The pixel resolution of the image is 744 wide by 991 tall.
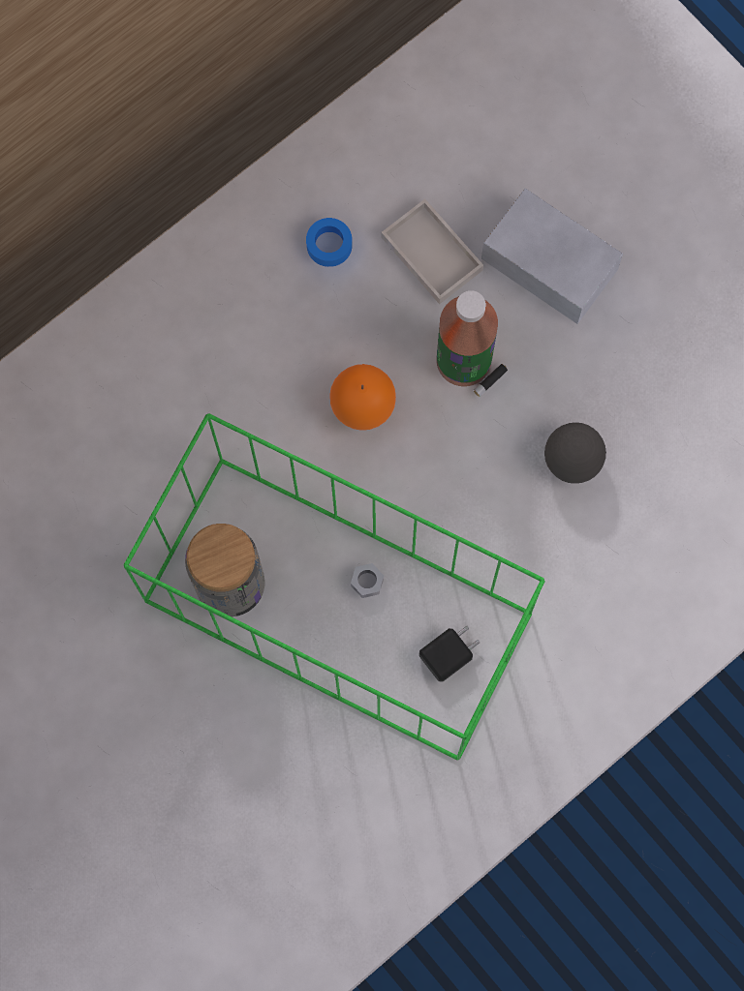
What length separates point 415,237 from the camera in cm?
232.2

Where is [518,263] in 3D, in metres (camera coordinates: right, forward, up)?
(0.162, 2.262, 0.256)

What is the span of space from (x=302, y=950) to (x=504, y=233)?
0.806 metres

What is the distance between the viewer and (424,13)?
9.018ft

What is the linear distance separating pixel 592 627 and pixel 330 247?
522 millimetres

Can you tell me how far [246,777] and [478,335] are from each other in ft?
1.735

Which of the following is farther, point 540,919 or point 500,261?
point 540,919

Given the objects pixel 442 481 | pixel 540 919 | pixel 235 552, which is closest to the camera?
pixel 235 552

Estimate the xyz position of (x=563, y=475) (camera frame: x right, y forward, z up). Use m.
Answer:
(0.206, 2.213, 0.021)

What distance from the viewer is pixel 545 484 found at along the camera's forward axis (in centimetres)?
225.7

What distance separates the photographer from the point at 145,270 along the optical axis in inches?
91.25

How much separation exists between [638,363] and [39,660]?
73.7cm

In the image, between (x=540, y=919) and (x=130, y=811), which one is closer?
(x=130, y=811)

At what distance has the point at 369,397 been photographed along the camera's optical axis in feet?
7.261

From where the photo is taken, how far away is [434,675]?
2.202m

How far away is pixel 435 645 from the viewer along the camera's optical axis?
2189 millimetres

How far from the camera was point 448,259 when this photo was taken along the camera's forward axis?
2316 mm

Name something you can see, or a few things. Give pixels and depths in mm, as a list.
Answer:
- battery (490,379): 2274 mm
- ball (574,453): 2197 mm
